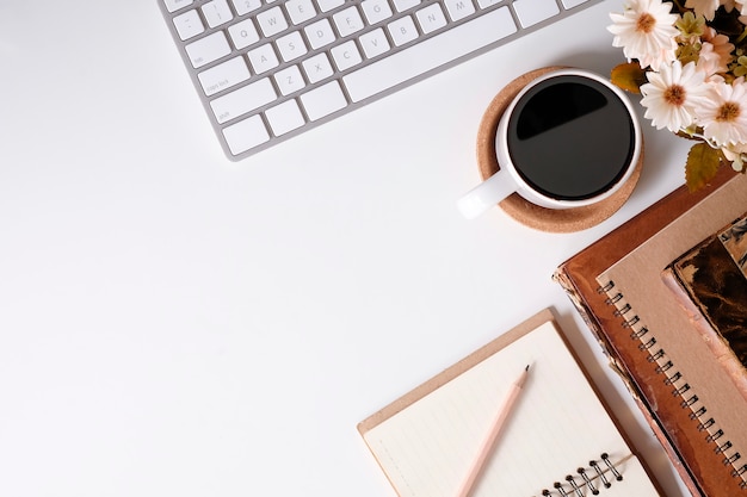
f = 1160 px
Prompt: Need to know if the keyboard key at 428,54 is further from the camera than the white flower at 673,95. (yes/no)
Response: Yes.

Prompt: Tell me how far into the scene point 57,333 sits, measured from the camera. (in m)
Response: Around 0.659 meters.

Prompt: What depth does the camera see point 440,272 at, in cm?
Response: Around 67.0 centimeters.

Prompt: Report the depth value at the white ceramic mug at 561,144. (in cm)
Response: Around 63.5 centimeters.

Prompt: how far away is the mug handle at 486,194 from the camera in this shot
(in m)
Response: Around 0.614 meters.

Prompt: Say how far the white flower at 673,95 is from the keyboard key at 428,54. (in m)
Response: Around 0.151 meters.

